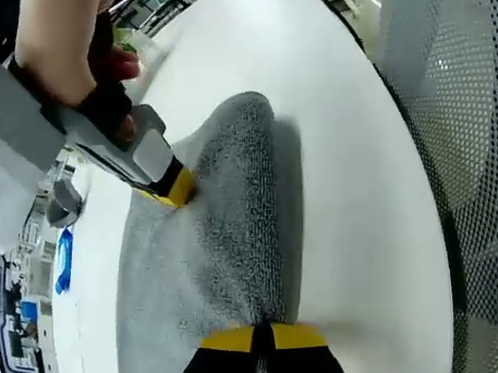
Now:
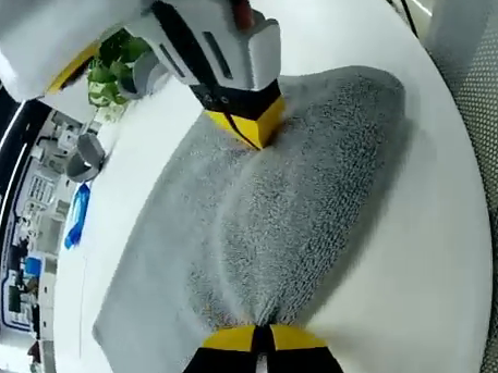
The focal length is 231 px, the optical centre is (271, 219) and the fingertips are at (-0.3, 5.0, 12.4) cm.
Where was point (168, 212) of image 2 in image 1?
[137, 282]
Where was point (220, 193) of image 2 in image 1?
[170, 249]
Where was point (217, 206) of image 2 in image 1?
[172, 260]
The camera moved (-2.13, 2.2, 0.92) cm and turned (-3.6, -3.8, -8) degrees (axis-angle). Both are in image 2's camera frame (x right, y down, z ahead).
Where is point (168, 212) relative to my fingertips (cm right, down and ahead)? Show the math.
In image 1: (137, 282)
Lens distortion: too large to triangulate
Depth ≈ 19.1 cm
Right of the camera ≈ -9.2 cm
Down from the camera ≈ -0.6 cm
From the fingertips = (right, down, depth) − fingertips = (-9.2, -0.6, 19.1) − (-0.3, 5.0, 12.4) = (-8.9, -5.6, 6.7) cm
Between the fingers? no
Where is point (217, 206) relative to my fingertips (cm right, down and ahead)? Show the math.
In image 1: (172, 260)
Lens distortion: too large to triangulate
Depth ≈ 16.1 cm
Right of the camera ≈ -3.9 cm
Down from the camera ≈ -1.0 cm
From the fingertips = (right, down, depth) − fingertips = (-3.9, -1.0, 16.1) − (-0.3, 5.0, 12.4) = (-3.6, -6.0, 3.7) cm
Between the fingers? no
